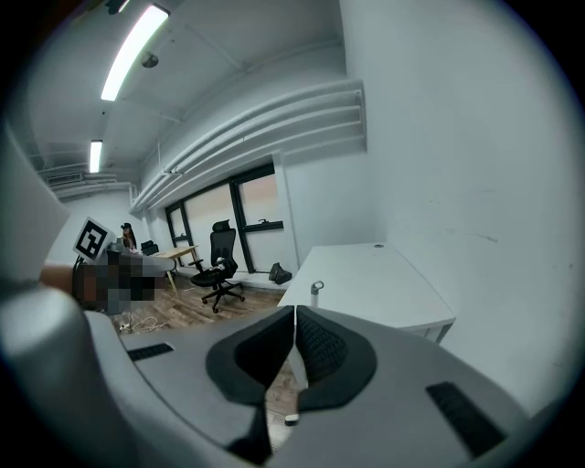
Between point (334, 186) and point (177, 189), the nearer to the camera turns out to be point (334, 186).
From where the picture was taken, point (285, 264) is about 2.16 m away.
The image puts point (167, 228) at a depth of 3.05 m.
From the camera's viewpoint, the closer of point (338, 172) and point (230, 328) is point (230, 328).
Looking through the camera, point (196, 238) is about 2.81 m away.
